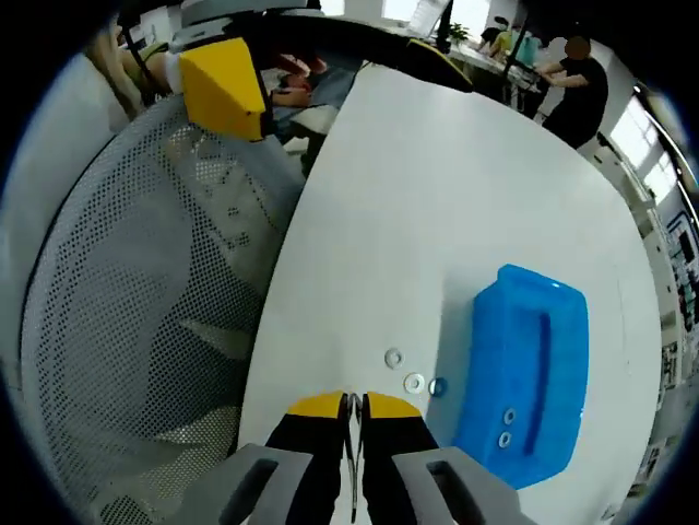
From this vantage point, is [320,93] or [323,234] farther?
[320,93]

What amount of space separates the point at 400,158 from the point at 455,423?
0.283 m

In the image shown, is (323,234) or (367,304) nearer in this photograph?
(367,304)

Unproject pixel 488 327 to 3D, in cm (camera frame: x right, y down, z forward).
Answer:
(10.3, 3.5, 15.0)

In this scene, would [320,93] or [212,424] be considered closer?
[212,424]

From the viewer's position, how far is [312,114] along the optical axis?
2.001ft

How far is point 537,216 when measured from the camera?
0.233m

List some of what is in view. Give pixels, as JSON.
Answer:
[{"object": "grey mesh chair", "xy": [143, 307]}]

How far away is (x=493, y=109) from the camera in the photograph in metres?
0.368

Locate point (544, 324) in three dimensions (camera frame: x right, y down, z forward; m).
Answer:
(0.195, 0.044, 0.172)

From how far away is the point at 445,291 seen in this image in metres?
0.186

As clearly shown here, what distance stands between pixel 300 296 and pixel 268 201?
0.317 feet

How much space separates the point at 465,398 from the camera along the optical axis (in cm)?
15.2

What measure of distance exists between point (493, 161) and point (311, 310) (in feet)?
1.083

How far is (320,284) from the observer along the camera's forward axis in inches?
7.23

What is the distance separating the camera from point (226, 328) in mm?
174

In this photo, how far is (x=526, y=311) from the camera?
0.177 meters

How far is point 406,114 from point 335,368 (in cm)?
37.7
